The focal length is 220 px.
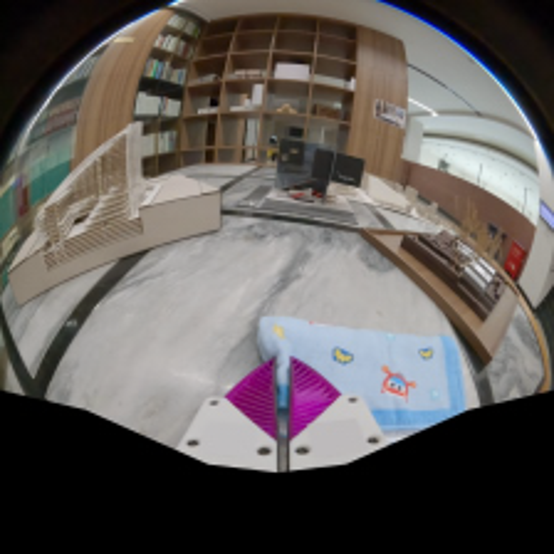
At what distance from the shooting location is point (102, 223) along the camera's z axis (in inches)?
10.79

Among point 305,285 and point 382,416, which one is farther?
point 305,285

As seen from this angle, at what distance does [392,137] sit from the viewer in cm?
199.6

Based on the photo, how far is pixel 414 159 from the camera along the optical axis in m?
5.257

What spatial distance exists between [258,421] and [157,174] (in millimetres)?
2844

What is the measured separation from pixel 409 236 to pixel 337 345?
1.265 feet

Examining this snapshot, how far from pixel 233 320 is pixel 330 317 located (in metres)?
0.120

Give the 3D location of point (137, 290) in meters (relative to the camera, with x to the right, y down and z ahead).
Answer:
(-0.205, 0.021, 0.268)

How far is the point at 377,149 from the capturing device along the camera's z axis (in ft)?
7.025

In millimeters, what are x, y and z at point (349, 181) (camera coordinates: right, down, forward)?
(221, -289, 589)

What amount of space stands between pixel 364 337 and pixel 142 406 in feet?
0.812

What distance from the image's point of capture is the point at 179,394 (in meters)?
0.161

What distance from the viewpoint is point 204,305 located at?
26.3 cm

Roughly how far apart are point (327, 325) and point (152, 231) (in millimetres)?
341

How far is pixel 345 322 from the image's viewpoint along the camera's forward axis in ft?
0.862

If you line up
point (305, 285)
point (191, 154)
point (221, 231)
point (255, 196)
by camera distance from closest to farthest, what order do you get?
1. point (305, 285)
2. point (221, 231)
3. point (255, 196)
4. point (191, 154)

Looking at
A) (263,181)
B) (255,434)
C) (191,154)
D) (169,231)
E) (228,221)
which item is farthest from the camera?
(191,154)

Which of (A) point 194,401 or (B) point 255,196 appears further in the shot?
(B) point 255,196

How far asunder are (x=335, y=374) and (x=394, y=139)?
294.1 cm

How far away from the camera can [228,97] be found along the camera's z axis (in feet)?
6.754

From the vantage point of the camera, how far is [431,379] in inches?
6.94

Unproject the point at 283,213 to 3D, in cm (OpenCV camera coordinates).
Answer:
(1.5, -16.6, 55.8)

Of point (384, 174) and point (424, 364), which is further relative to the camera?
point (384, 174)
